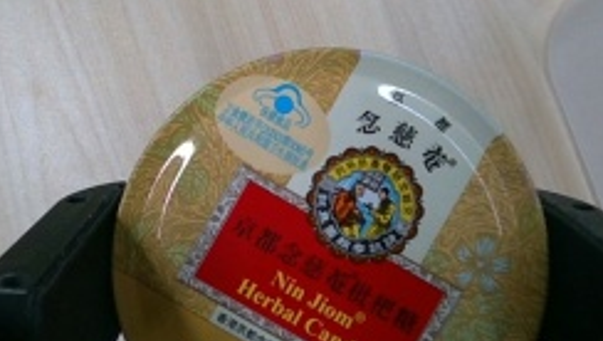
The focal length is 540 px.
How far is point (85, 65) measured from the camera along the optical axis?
17.6cm

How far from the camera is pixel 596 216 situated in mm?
85

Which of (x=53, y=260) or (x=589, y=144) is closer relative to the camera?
(x=53, y=260)

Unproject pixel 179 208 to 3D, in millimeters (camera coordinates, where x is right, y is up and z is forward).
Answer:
(-17, -5, 73)

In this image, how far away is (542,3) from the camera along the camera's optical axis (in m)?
0.186

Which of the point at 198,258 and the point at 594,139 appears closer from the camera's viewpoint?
the point at 198,258

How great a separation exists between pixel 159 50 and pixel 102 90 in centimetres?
2.3

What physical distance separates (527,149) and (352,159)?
12.7 centimetres

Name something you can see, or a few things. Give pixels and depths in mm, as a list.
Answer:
- candy tin [332,255]: 74 mm

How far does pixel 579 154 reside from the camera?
7.17 inches

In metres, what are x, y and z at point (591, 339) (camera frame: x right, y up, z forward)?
(0.039, -0.023, 0.075)

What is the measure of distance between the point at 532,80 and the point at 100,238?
156 mm

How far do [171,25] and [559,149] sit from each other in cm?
13.5

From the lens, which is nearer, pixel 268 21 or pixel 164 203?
pixel 164 203

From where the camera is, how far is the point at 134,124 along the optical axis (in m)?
0.175

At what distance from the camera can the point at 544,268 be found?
2.99 inches

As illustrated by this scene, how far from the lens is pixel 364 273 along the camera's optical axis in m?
0.074

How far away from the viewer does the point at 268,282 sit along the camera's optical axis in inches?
2.89
